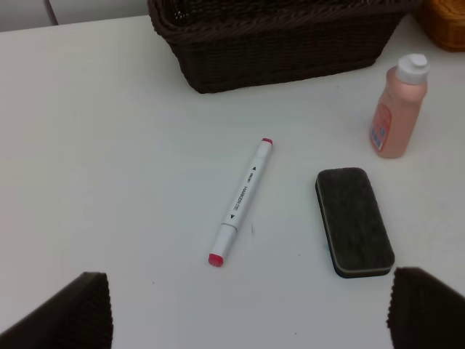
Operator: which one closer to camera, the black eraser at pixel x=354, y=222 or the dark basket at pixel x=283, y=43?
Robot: The black eraser
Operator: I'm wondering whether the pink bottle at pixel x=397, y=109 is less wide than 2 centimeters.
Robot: No
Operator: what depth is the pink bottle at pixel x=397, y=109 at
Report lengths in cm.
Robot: ~43.0 centimeters
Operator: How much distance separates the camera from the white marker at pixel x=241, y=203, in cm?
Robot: ~44.8 centimeters
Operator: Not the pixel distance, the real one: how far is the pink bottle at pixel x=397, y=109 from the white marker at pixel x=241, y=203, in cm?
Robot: ~17.8 centimeters
